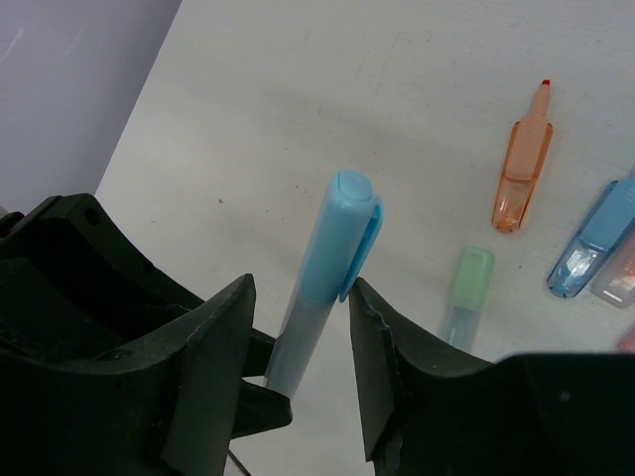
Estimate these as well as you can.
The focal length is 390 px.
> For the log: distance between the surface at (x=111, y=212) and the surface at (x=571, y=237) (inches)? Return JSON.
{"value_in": 22.3}
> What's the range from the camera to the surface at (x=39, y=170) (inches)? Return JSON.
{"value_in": 22.2}
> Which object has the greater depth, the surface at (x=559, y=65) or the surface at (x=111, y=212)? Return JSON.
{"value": "surface at (x=111, y=212)"}
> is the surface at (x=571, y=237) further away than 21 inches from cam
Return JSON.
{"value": false}
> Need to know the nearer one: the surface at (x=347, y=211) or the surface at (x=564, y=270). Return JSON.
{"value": "surface at (x=347, y=211)"}
